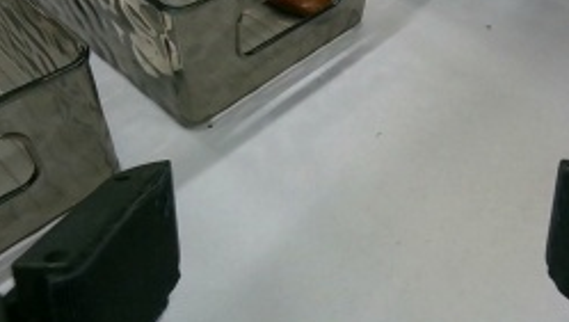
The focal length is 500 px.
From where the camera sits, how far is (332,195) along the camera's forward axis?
0.25 meters

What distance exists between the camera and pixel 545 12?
35.6 cm

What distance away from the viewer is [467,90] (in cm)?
30.0

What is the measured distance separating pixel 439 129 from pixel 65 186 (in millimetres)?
195

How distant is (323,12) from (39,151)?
17.0cm

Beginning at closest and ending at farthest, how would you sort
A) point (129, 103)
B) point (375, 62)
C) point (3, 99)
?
point (3, 99), point (129, 103), point (375, 62)

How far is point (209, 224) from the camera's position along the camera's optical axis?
0.773ft

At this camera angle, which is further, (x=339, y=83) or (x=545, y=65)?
(x=545, y=65)

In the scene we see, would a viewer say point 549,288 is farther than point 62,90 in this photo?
Yes

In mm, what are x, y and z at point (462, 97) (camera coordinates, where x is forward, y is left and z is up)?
(296, -109, 39)

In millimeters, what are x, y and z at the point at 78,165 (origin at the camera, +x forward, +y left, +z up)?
(219, 87, -2)

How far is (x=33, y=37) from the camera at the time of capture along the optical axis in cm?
23.2

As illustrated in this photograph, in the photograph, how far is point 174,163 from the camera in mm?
256

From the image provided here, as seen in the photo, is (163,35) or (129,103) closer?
(163,35)

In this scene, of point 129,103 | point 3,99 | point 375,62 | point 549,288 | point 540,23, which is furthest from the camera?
point 540,23

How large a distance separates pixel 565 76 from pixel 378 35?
0.417 ft

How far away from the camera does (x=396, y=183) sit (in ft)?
0.83

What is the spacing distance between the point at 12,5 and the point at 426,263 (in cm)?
22.0

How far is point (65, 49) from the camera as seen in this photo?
0.21 m

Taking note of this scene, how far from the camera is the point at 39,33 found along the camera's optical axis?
0.22m

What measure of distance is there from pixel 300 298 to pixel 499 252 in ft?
0.33

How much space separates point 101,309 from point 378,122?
22.8cm

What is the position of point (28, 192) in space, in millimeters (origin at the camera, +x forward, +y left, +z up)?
(208, 103, -13)
